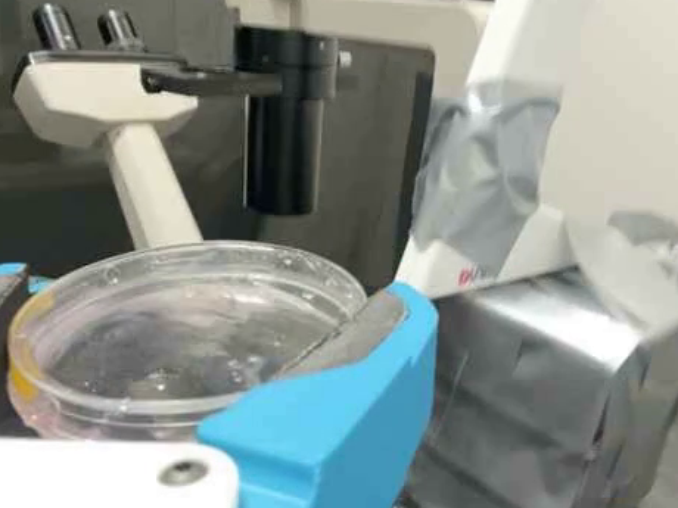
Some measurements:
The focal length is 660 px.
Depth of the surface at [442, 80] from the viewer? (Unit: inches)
It's about 10.7 inches away.
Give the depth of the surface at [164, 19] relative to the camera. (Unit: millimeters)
743 millimeters, roughly.
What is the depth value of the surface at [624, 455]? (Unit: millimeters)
Approximately 276 millimeters.
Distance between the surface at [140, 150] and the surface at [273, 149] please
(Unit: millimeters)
Close to 192 millimeters.
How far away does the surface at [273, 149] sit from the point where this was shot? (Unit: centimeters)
Somewhere near 36.8 centimeters.
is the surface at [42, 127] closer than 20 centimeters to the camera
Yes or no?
no
